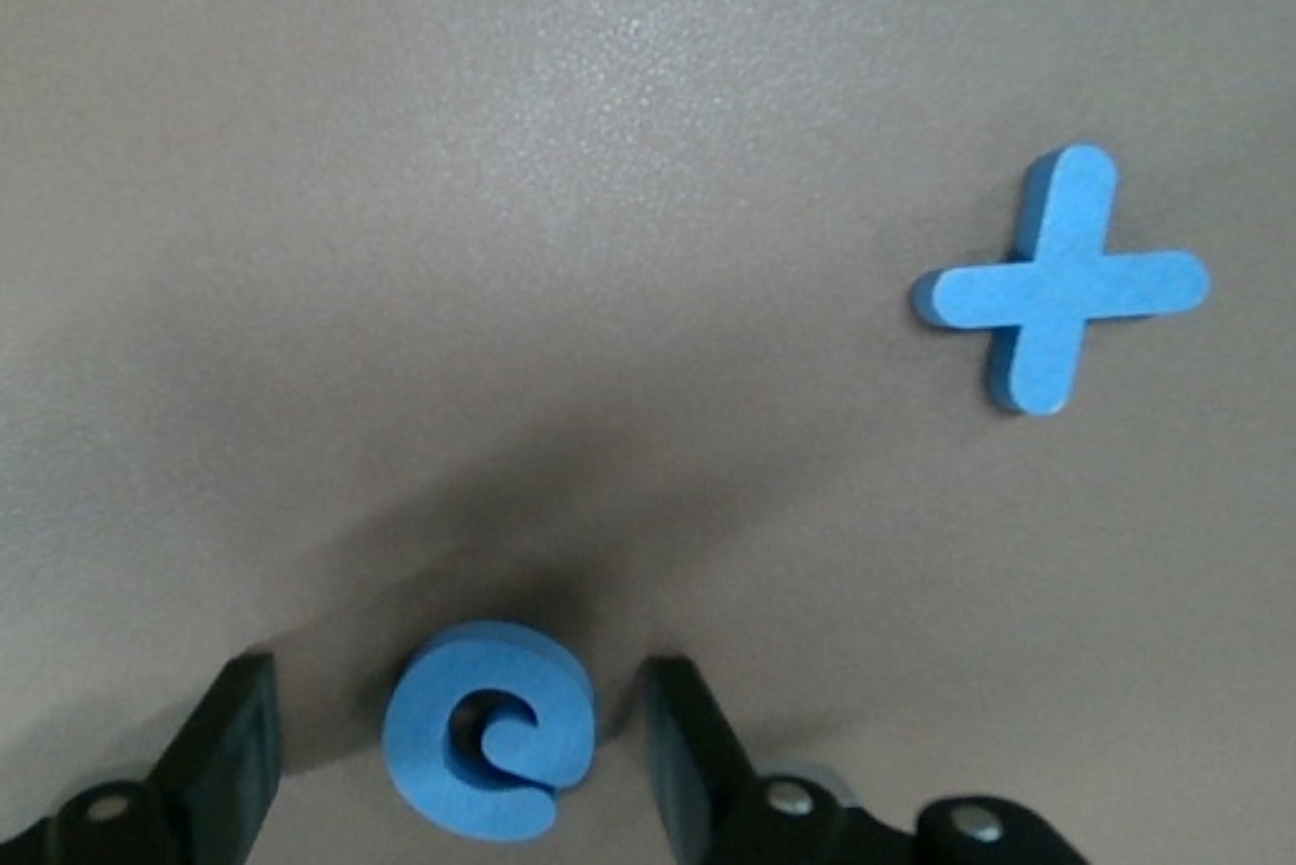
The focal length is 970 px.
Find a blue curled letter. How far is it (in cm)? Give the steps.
Position in the image: (490, 730)
Edges: (431, 819), (550, 639)
Apparent span = sqrt((550 - 431)^2 + (819 - 639)^2) = 216 px
True span ≈ 3.3 cm
Depth = focal length * true span / apparent span = 970 * 3.3 / 216 = 14.8 cm
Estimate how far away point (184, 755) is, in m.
0.125
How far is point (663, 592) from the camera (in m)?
0.147
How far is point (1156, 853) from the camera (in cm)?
15.1
